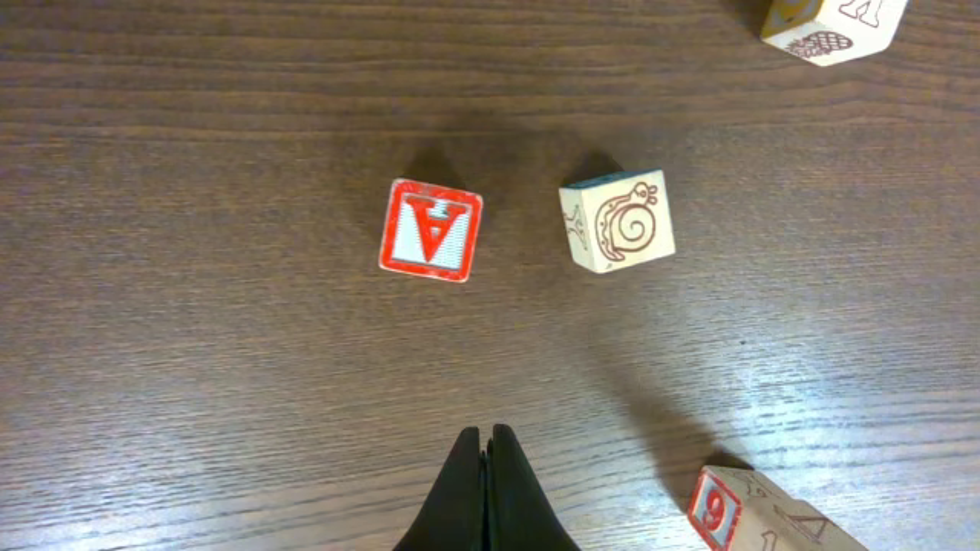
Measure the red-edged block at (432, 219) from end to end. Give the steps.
Actual span: about 3.0 cm
Edge pixels: (422, 276), (439, 187)
Span in the image = sqrt((439 - 422)^2 + (276 - 187)^2) = 91 px
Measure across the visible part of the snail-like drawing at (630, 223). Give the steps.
Actual span: about 2.0 cm
Edge pixels: (617, 198), (644, 248)
Span in the image = sqrt((644 - 617)^2 + (248 - 198)^2) = 57 px
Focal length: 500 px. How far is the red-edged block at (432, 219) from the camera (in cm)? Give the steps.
Distance from the camera = focal length * actual span / span in the image = 500 * 3.0 / 91 = 16.5 cm
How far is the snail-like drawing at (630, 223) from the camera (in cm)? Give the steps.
Distance from the camera = focal length * actual span / span in the image = 500 * 2.0 / 57 = 17.5 cm
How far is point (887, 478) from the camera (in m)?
0.25
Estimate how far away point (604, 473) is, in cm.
22.5
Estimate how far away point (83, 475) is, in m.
0.19
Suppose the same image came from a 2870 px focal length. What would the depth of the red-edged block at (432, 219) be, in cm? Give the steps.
Distance from the camera = focal length * actual span / span in the image = 2870 * 3.0 / 91 = 94.6 cm
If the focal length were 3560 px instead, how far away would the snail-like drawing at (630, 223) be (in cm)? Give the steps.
Distance from the camera = focal length * actual span / span in the image = 3560 * 2.0 / 57 = 124.9 cm
